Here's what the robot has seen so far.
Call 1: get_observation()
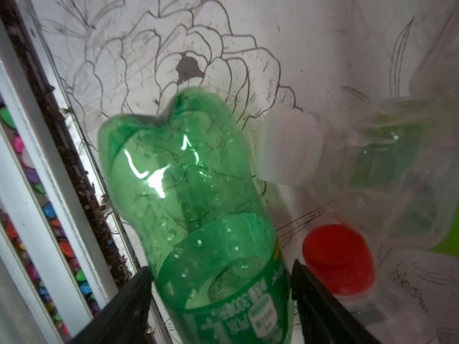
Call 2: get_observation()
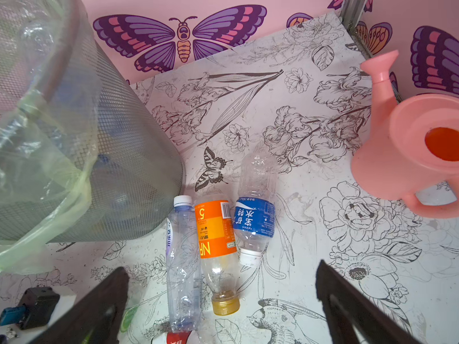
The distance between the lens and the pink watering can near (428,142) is 23.0 cm.
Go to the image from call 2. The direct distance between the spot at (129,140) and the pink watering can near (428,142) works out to 34.7 cm.
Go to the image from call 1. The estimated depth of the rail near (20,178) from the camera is 11.6 cm.
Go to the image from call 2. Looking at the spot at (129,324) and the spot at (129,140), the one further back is the spot at (129,324).
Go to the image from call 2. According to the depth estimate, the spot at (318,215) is 33.0 cm from the camera.
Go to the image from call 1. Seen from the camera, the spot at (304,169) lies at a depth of 12.5 cm.
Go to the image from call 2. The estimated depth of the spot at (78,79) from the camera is 14.1 cm.
